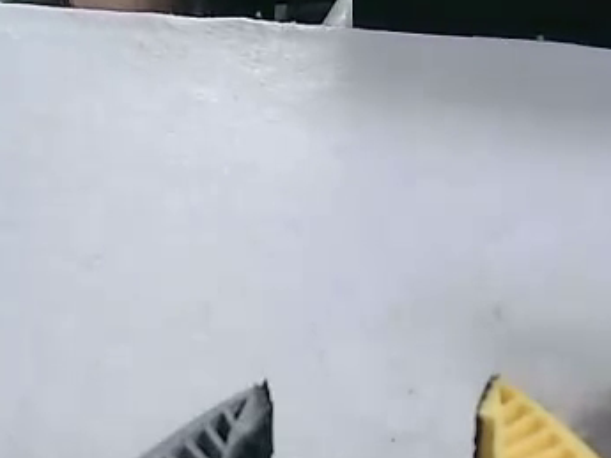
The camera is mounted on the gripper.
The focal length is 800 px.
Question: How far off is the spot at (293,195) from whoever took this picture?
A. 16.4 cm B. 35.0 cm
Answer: B

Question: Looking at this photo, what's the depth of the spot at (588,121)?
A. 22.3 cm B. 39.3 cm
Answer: B

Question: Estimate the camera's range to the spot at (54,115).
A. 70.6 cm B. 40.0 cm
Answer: B

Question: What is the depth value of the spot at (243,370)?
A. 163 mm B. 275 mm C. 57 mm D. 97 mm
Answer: B

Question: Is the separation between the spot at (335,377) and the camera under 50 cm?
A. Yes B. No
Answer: A

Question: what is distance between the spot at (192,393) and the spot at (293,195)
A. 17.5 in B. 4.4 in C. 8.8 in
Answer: B

